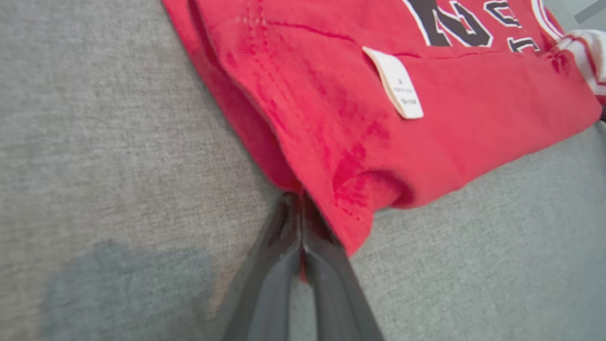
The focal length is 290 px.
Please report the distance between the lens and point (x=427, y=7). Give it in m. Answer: 0.180 m
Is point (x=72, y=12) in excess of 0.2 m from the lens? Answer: Nope
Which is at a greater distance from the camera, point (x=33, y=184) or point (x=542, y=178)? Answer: Point (x=542, y=178)
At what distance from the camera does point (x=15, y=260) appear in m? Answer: 0.067 m
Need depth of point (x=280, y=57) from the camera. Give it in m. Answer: 0.091 m
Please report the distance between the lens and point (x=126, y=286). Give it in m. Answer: 0.076 m
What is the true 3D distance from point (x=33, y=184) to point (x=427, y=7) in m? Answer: 0.210 m
